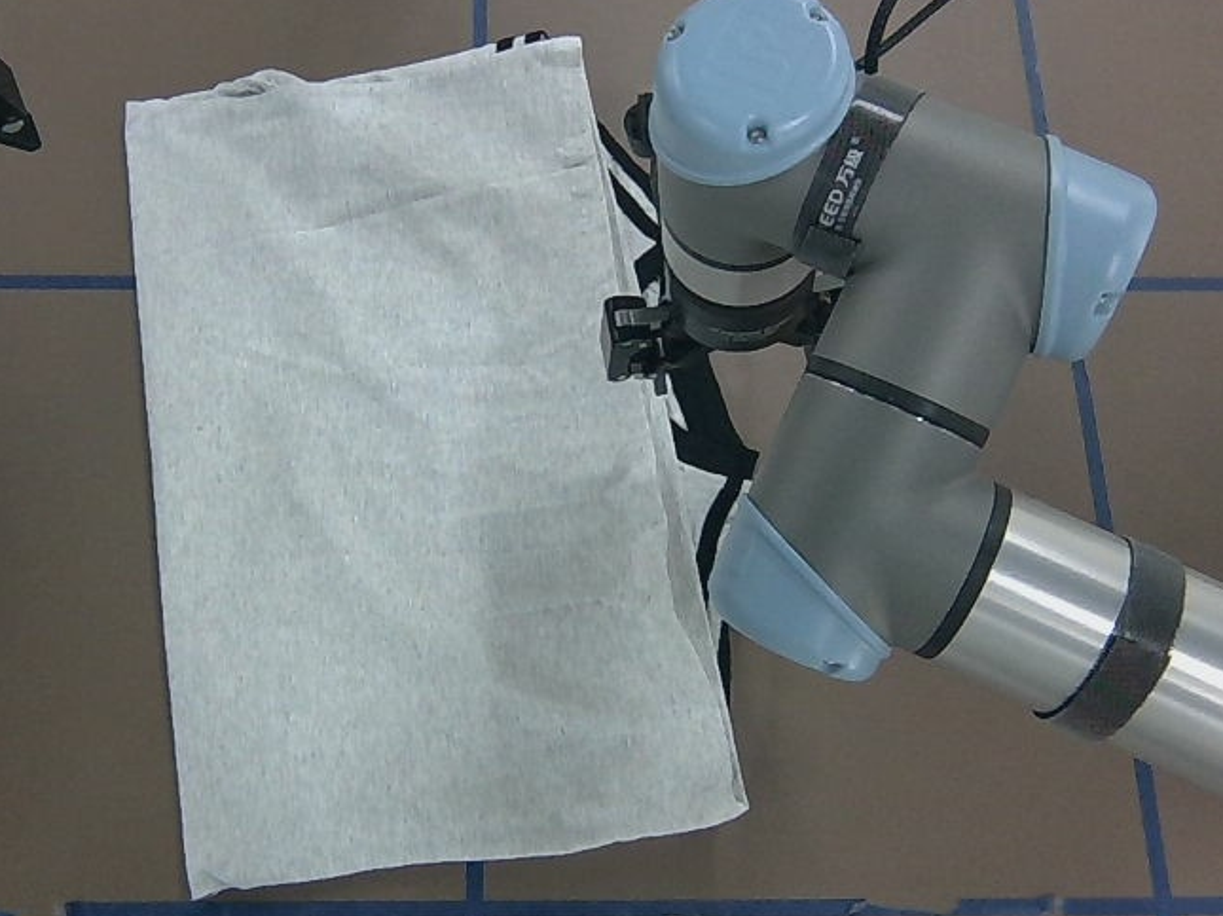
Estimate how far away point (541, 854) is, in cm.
76.1
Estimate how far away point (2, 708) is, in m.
0.792
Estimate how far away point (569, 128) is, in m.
0.923
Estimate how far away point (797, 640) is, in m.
0.504
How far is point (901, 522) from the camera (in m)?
0.496
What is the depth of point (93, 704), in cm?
79.5
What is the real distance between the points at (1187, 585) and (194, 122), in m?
0.699
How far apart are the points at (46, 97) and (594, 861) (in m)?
0.644
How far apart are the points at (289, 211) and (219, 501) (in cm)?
21.2
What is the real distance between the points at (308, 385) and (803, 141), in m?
0.449
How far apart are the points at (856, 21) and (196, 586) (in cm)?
62.1
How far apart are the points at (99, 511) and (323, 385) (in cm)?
16.2
